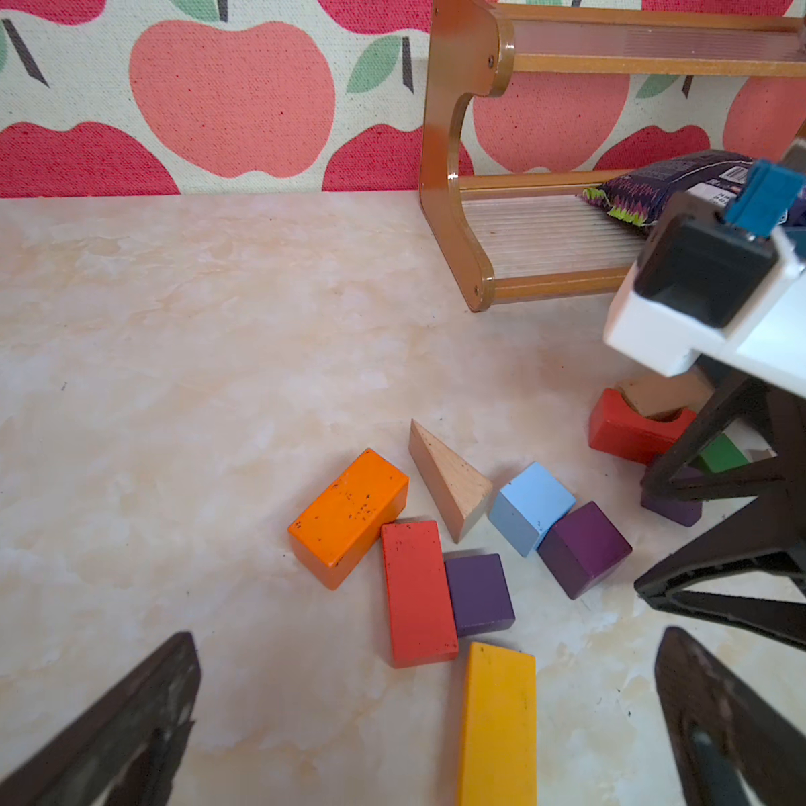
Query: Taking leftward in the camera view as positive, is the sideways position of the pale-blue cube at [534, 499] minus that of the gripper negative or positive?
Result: negative
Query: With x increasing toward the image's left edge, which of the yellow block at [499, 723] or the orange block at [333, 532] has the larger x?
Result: the orange block
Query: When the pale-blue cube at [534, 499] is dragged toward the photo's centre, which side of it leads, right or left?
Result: left
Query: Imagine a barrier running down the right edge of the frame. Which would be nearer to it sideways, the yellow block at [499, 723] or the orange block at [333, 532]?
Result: the yellow block
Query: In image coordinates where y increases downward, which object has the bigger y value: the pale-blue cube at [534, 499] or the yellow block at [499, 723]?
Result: the yellow block
